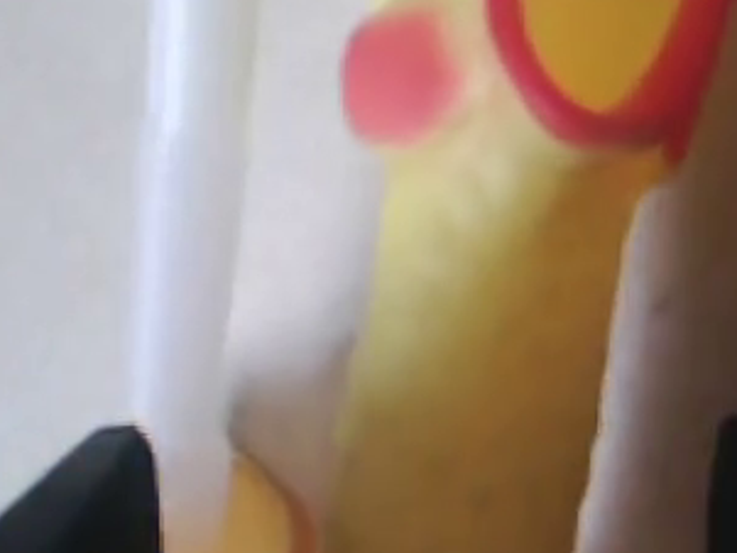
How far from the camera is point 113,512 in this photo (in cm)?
10.5

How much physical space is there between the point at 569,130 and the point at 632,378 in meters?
0.061

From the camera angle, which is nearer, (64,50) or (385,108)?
(385,108)

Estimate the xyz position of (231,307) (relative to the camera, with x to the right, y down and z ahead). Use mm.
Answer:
(-20, 4, 182)

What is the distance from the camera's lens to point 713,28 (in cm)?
8.3

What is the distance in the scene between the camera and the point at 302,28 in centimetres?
16.1

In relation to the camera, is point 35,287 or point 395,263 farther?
point 35,287

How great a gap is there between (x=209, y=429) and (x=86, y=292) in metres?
0.035

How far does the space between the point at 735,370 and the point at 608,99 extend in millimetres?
54

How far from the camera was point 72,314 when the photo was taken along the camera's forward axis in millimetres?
210

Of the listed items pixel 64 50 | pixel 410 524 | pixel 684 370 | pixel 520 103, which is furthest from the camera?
pixel 64 50

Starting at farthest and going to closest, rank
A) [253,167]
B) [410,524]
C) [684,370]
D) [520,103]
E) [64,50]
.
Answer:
1. [64,50]
2. [253,167]
3. [684,370]
4. [410,524]
5. [520,103]

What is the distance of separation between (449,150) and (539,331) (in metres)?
0.017

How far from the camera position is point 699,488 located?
0.430 ft

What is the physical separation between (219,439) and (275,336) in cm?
2.3

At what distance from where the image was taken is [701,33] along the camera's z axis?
0.082 m

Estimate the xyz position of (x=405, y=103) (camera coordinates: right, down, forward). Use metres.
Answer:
(0.003, -0.013, 0.091)

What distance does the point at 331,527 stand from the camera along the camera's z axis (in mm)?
111

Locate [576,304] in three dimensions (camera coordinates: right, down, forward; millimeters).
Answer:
(16, 2, 94)

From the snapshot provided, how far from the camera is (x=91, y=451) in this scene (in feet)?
0.368

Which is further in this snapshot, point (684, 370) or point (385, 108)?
point (684, 370)

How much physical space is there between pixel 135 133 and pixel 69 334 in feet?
0.136

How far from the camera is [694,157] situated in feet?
0.406
